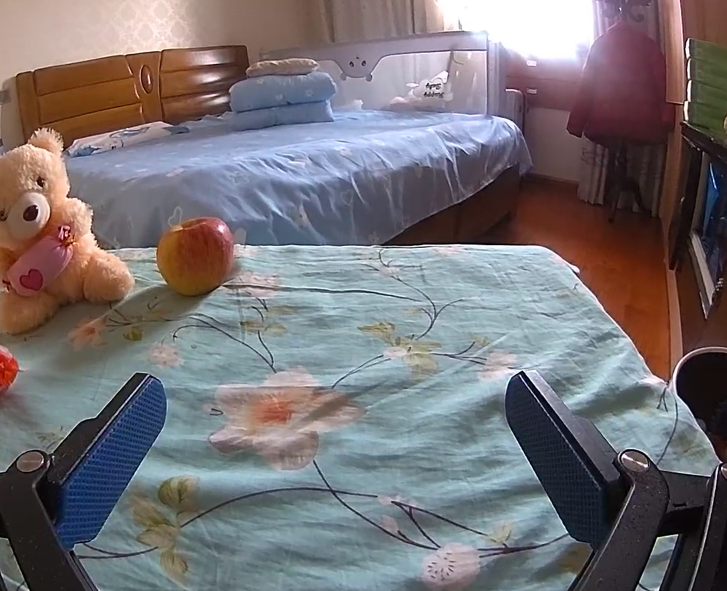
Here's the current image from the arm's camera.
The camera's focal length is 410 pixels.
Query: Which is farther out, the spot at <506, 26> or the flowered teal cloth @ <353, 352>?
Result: the spot at <506, 26>
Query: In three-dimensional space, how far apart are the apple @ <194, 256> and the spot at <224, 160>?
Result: 46 centimeters
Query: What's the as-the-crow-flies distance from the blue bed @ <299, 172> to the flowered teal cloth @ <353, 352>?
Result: 56 centimeters
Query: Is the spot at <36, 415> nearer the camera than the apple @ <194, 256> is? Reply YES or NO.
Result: YES
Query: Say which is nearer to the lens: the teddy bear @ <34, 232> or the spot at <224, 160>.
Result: the teddy bear @ <34, 232>
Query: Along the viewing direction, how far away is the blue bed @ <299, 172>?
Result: 81 centimeters
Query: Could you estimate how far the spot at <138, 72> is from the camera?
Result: 208 centimeters
